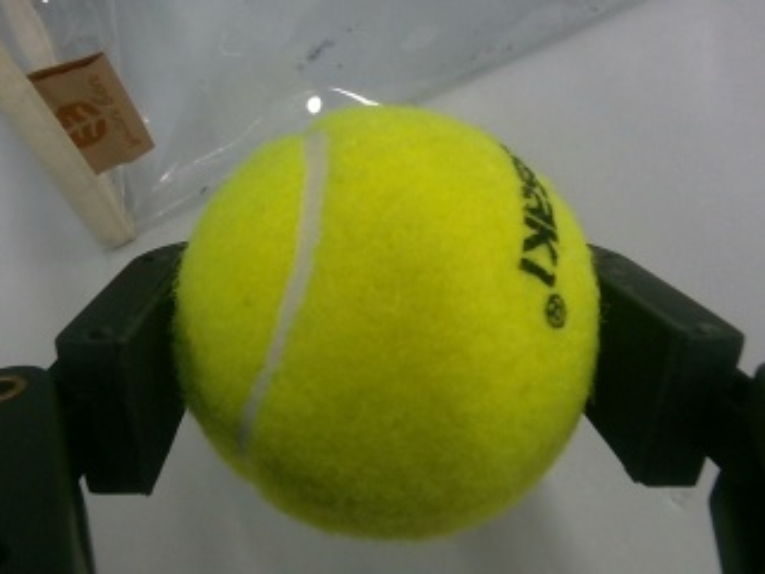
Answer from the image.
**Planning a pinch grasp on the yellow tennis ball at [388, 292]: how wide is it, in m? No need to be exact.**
0.06 meters

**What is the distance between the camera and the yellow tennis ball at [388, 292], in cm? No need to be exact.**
6 centimeters

